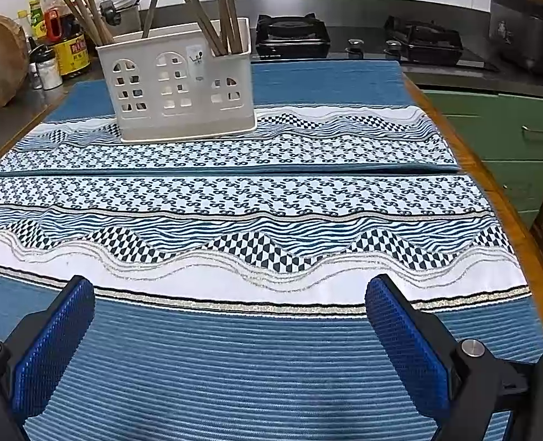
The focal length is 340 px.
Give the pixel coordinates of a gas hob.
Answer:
[362,37]

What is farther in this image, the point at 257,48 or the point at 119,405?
the point at 257,48

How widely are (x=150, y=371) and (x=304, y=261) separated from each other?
0.485 ft

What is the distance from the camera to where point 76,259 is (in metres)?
0.283

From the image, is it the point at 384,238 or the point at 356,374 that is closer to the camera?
the point at 356,374

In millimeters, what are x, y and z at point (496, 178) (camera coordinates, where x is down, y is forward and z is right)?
(-107, 894, 712)

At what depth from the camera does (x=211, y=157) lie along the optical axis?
395 mm

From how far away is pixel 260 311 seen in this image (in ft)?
0.811

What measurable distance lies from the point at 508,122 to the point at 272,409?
96.2cm

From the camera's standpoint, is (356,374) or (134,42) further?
(134,42)

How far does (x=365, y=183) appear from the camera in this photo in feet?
1.150

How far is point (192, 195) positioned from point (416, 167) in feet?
0.823

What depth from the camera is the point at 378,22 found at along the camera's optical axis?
3.422 feet

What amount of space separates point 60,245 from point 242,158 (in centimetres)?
22.4

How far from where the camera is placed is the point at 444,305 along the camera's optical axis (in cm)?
23.8

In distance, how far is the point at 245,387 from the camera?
0.670 ft

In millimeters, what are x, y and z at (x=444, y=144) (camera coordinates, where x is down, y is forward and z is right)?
(-89, 383, 220)

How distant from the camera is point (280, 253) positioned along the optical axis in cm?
28.8
